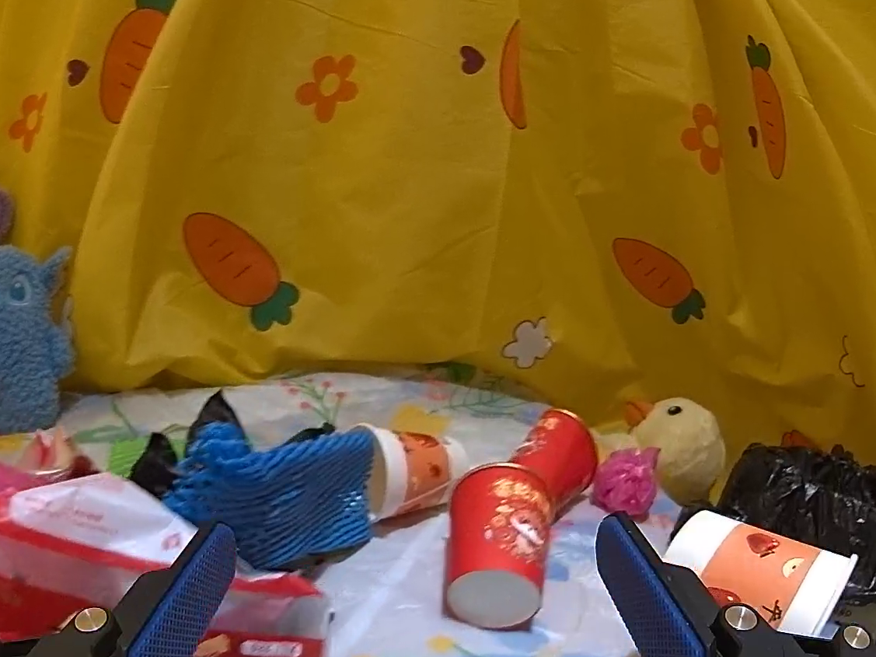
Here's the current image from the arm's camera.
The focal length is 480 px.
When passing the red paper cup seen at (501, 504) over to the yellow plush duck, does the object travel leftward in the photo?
no

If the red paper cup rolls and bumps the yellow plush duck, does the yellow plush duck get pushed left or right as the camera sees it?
right

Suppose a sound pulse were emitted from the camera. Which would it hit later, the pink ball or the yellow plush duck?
the yellow plush duck

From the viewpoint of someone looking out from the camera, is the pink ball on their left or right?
right

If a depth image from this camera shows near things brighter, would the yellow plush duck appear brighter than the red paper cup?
no

